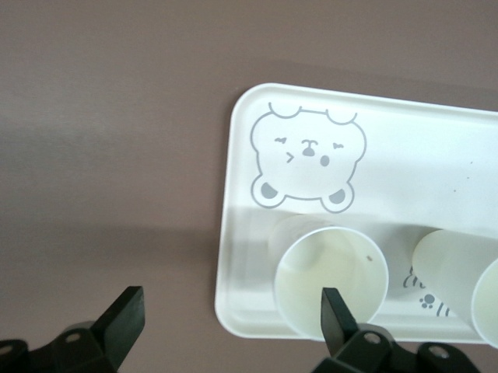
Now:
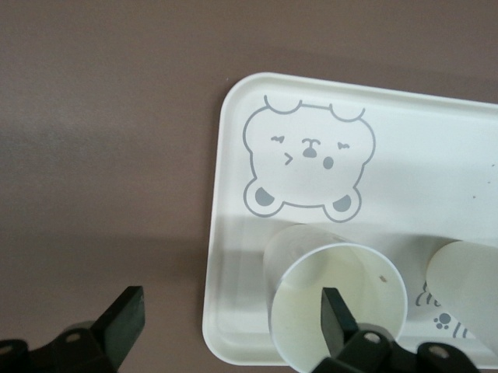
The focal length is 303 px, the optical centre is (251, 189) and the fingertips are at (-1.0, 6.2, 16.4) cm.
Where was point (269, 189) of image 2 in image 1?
[273, 184]
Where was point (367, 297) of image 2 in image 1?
[356, 277]
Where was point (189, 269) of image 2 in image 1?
[202, 254]
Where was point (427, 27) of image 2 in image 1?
[412, 41]
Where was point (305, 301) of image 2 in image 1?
[303, 282]
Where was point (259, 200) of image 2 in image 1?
[264, 194]
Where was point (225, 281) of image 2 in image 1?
[235, 265]
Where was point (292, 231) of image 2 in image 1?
[293, 221]
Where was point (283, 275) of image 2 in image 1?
[283, 256]
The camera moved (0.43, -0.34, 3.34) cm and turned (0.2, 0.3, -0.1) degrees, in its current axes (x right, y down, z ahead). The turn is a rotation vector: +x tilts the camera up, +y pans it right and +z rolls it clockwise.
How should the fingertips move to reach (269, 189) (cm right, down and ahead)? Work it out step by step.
Same point in image 1: (273, 184)
Lens distortion: small
Without the rotation = (273, 184) rotated by (-0.2, -0.3, 0.1) degrees = (271, 185)
Disparity in y = 185 - 189 = -4 px, too small to triangulate
Depth by eye ≈ 22.9 cm
Right of the camera = (x - centre x) * depth / focal length = (269 - 251) * 22.9 / 303 = 1.4 cm
Down from the camera = (y - centre y) * depth / focal length = (189 - 189) * 22.9 / 303 = 0.0 cm
Offset = (right, down, depth) - fingertips = (1.4, 0.0, 22.9) - (-1.0, 6.2, 16.4) = (2.4, -6.2, 6.5) cm
Between the fingers? no
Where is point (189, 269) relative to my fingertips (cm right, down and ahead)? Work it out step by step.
Same point in image 1: (202, 254)
Lens distortion: small
Without the rotation = (202, 254) rotated by (-0.2, -0.3, 0.1) degrees = (200, 255)
Disparity in y = 255 - 269 = -14 px
Pixels from centre = 255 - 189 = 66 px
Depth = (focal length * move down - pixels from centre * move ahead) / disparity = (303 * (-0.34) - 66 * 3.34) / (-14) = (-103.02 - 220.44) / (-14) = -323.46 / (-14) = 23.1 cm
Right of the camera = (x - centre x) * depth / focal length = (189 - 251) * 23.1 / 303 = -4.7 cm
Down from the camera = (y - centre y) * depth / focal length = (269 - 189) * 23.1 / 303 = 6.1 cm
Offset = (right, down, depth) - fingertips = (-4.7, 6.1, 23.1) - (-1.0, 6.2, 16.4) = (-3.7, -0.1, 6.7) cm
Between the fingers? no
